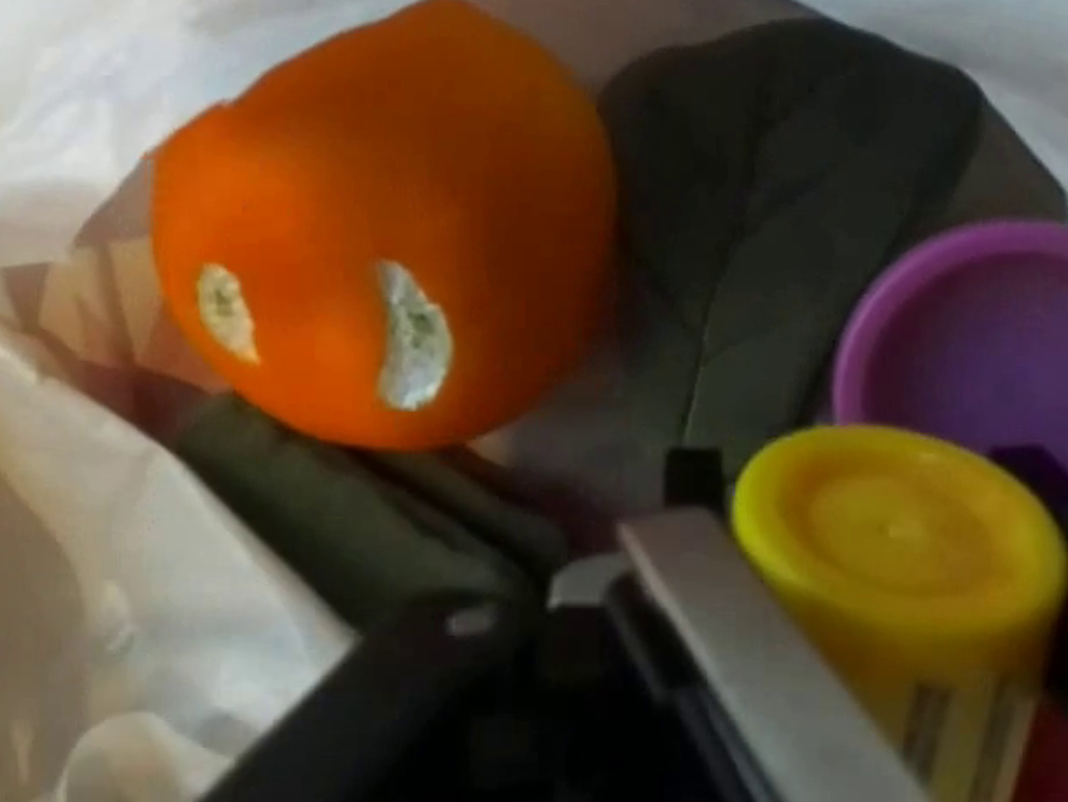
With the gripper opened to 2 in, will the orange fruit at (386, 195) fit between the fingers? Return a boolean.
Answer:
False
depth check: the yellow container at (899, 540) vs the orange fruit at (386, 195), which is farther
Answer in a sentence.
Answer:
Of the yellow container at (899, 540) and the orange fruit at (386, 195), the one with the larger depth is the orange fruit.
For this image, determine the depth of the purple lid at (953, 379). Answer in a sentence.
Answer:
The photo places the purple lid at (953, 379) at a depth of 7.6 in.
